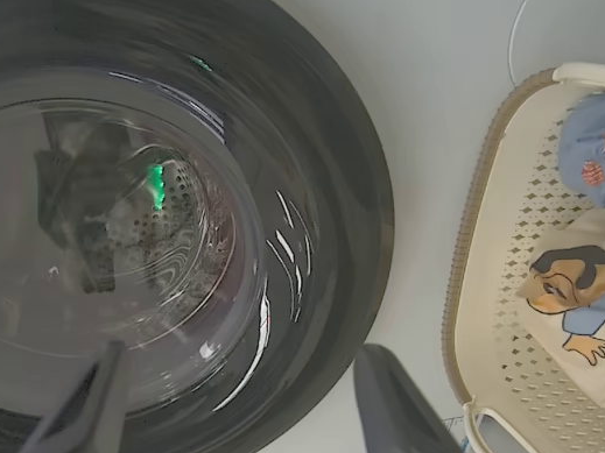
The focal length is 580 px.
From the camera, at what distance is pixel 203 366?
533mm

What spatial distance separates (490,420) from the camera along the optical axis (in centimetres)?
53.1

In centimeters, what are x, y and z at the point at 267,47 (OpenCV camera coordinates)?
(-2.3, -10.8, 36.8)

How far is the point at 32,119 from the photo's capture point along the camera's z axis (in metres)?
0.388

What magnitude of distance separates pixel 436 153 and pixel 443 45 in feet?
0.270

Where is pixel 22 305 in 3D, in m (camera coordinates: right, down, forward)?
(-0.241, 0.066, 0.464)

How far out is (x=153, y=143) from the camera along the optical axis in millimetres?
450

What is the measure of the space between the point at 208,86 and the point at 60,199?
161 mm

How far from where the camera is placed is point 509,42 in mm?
479

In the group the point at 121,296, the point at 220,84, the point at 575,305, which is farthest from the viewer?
the point at 121,296

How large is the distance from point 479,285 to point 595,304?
121 mm

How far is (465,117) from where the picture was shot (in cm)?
49.4

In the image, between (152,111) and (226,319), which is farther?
(226,319)

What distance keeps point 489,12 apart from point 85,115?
30.2 cm

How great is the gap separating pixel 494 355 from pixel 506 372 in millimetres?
18

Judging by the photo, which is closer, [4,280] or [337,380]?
[4,280]

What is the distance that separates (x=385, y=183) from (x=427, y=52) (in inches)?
3.99

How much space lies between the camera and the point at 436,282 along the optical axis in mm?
560

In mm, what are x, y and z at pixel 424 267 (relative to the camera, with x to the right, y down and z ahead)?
(111, 39, 547)

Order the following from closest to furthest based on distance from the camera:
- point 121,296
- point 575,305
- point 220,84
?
point 220,84 → point 575,305 → point 121,296

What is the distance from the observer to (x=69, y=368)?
495 mm

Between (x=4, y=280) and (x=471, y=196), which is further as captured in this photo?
(x=471, y=196)

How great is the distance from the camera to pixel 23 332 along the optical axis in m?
0.470
